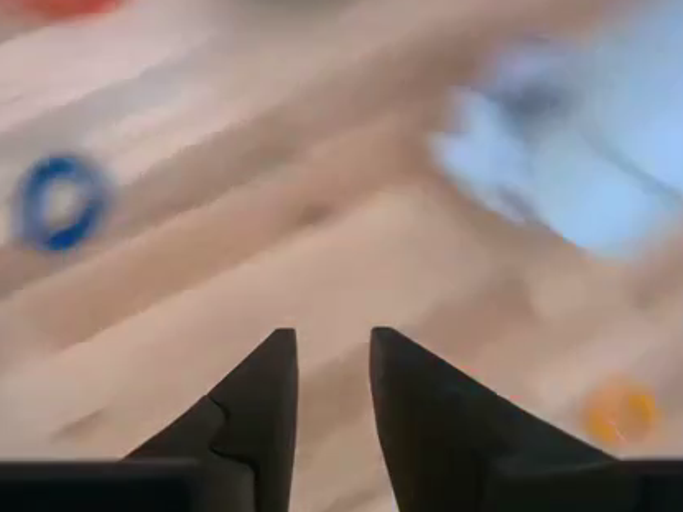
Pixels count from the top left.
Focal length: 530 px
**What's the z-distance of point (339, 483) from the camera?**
around 37.2 cm

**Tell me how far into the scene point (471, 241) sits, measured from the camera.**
around 38.3 cm

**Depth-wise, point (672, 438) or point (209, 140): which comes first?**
point (209, 140)

